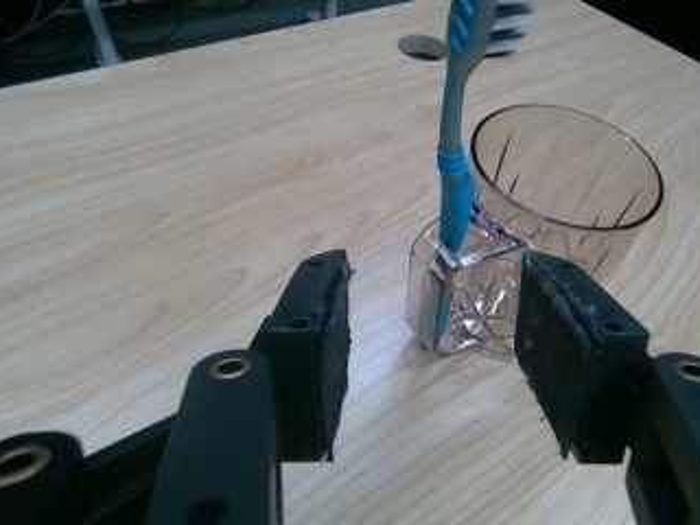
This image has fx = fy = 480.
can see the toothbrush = yes
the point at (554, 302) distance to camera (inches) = 3.3
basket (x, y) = no basket in view
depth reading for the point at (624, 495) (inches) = 7.7
